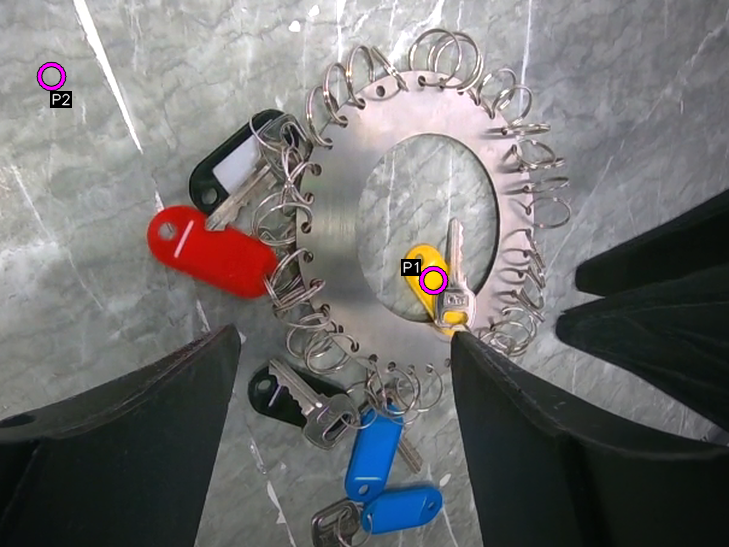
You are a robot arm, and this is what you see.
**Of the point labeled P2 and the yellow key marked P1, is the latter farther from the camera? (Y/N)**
Y

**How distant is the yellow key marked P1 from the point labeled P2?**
Roughly 164 mm

